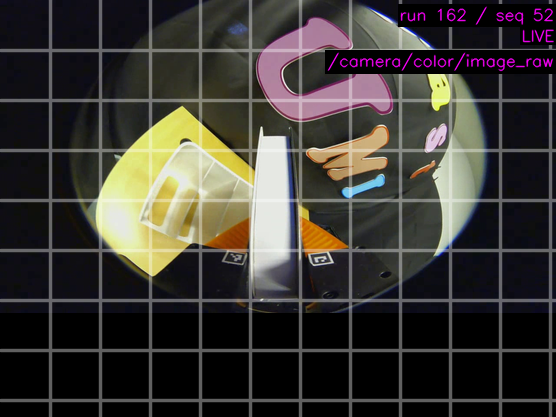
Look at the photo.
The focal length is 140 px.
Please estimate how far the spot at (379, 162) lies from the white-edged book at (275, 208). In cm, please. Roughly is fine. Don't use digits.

Fifty-nine centimetres

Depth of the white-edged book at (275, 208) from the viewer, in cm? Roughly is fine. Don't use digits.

Ten centimetres

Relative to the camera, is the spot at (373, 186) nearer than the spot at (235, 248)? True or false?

False

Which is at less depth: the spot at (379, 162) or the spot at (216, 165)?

The spot at (216, 165)

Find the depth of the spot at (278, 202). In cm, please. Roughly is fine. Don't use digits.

Eleven centimetres

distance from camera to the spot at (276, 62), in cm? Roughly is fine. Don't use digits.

Twenty-six centimetres

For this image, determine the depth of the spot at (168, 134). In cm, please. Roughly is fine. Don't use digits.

Thirty-eight centimetres

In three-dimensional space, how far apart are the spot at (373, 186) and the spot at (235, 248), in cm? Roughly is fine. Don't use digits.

Eighty-six centimetres

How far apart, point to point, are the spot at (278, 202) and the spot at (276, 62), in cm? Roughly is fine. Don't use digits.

Thirty-three centimetres

